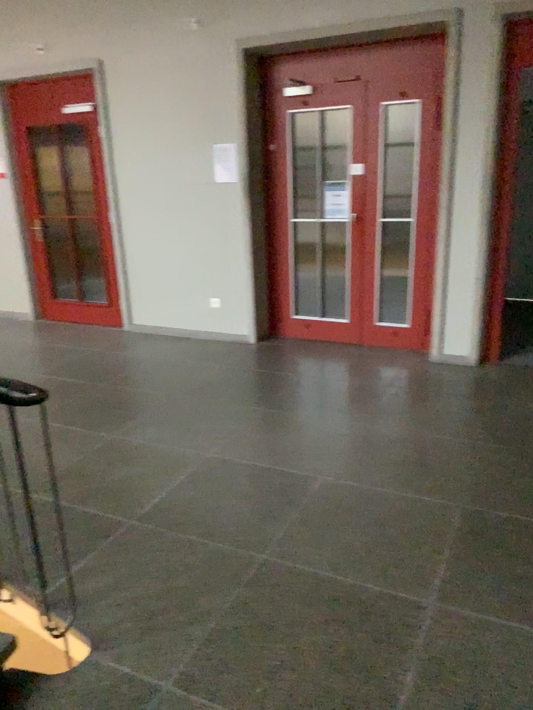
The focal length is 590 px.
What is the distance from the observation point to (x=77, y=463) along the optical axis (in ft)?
10.6

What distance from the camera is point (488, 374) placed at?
170 inches

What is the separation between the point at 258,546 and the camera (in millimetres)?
2463

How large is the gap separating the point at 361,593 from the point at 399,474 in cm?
92

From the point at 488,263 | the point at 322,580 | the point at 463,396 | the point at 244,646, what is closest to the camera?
the point at 244,646

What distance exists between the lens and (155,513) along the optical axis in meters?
2.73

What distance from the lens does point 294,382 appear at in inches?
169

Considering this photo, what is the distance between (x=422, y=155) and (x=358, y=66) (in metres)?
0.85

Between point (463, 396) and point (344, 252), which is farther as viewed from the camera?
point (344, 252)

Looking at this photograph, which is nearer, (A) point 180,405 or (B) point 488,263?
(A) point 180,405

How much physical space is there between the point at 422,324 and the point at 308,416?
162cm

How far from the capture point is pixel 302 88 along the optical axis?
187 inches

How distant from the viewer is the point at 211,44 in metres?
4.66

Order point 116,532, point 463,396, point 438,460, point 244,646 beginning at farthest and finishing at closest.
1. point 463,396
2. point 438,460
3. point 116,532
4. point 244,646

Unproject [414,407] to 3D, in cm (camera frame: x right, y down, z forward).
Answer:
(96, 39, 379)

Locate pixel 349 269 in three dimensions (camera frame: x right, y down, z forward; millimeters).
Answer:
(716, -663, 4965)

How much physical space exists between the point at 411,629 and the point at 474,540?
60 centimetres

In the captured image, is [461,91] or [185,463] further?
[461,91]

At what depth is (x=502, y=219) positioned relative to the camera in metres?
4.25

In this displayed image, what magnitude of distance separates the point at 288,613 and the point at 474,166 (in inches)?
133

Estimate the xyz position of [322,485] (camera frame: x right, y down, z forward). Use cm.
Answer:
(28, 69, 292)

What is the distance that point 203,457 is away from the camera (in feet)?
10.6

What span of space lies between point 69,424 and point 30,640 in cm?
196
